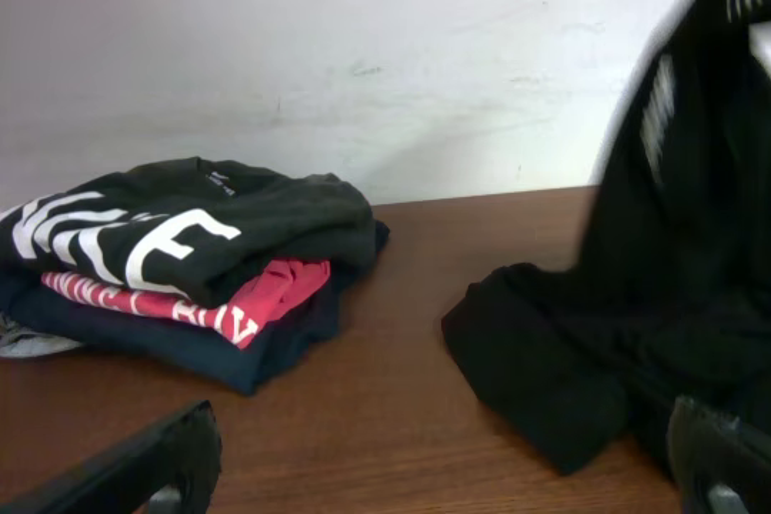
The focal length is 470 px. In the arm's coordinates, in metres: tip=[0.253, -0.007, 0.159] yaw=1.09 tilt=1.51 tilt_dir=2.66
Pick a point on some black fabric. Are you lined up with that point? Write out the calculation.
Black fabric: at (183, 344)
Where the gripper would land if lowered straight down: below the image
Offset right in the image ~ -0.200 m
Offset up in the image ~ 0.190 m
Image right, in the arm's axes = (cos(yaw), sin(yaw)) = (cos(1.09), sin(1.09)) = (0.462, 0.887)
Image up, in the arm's axes = (-sin(yaw), cos(yaw)) = (-0.887, 0.462)
Move = offset right * image right + offset up * image up = -0.200 * (0.462, 0.887) + 0.190 * (-0.887, 0.462) = (-0.261, -0.090) m
Goal = tip + move = (0.253, -0.007) + (-0.261, -0.090) = (-0.008, -0.097) m
Distance to move = sqrt((-0.261)**2 + (-0.090)**2) = 0.276 m
Lined up (within 0.02 m)? 0.276 >= 0.02, so no
